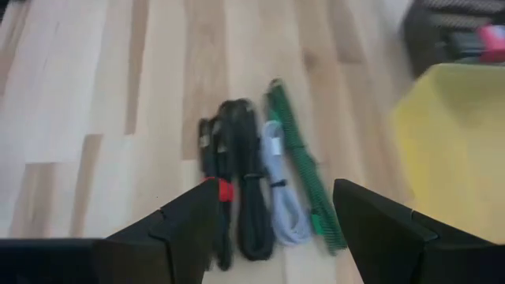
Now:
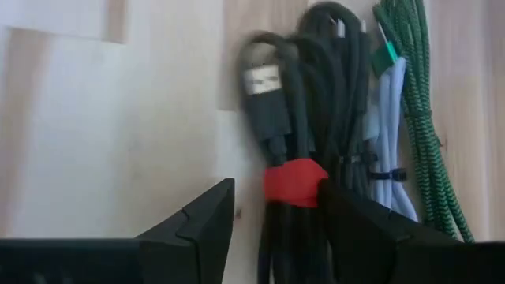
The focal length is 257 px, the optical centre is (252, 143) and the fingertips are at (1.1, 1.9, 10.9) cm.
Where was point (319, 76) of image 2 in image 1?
[228, 135]
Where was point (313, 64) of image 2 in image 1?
[225, 130]
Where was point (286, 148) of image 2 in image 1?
[211, 171]
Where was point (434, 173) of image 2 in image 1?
[307, 180]
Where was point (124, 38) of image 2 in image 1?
[135, 130]
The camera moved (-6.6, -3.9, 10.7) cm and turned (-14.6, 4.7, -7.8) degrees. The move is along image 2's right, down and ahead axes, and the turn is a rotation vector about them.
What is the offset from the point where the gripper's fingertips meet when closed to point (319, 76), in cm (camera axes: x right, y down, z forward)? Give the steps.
In image 1: (228, 135)
Lens distortion: small
Corrected for the turn = (228, 135) rotated by (14.6, -4.7, 7.8) degrees = (211, 62)
Shift in x = 211 − 319 = -108 px
Pixels from centre = 211 − 252 = -41 px
Depth = (focal length × move right − pixels from centre × move ahead) / shift = (257 × (-6.6) − (-41) × 10.7) / (-108) = (-1696.2 − (-438.7)) / (-108) = -1257.5 / (-108) = 11.6 cm
Right of the camera = (x − centre x) × depth / focal length = (319 − 252) × 11.6 / 257 = 3.0 cm
Down from the camera = (y − centre y) × depth / focal length = (76 − 143) × 11.6 / 257 = -3.0 cm
Offset = (right, down, depth) − fingertips = (3.0, -3.0, 11.6) − (1.1, 1.9, 10.9) = (1.9, -4.9, 0.7) cm
Between the fingers? no
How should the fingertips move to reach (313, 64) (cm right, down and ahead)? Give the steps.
In image 1: (225, 130)
Lens distortion: small
Corrected for the turn = (225, 130) rotated by (14.6, -4.7, 7.8) degrees = (208, 56)
Shift in x = 208 − 313 = -105 px
Pixels from centre = 208 − 252 = -44 px
Depth = (focal length × move right − pixels from centre × move ahead) / shift = (257 × (-6.6) − (-44) × 10.7) / (-105) = (-1696.2 − (-470.8)) / (-105) = -1225.4 / (-105) = 11.7 cm
Right of the camera = (x − centre x) × depth / focal length = (313 − 252) × 11.7 / 257 = 2.8 cm
Down from the camera = (y − centre y) × depth / focal length = (64 − 143) × 11.7 / 257 = -3.6 cm
Offset = (right, down, depth) − fingertips = (2.8, -3.6, 11.7) − (1.1, 1.9, 10.9) = (1.7, -5.5, 0.8) cm
Between the fingers? no
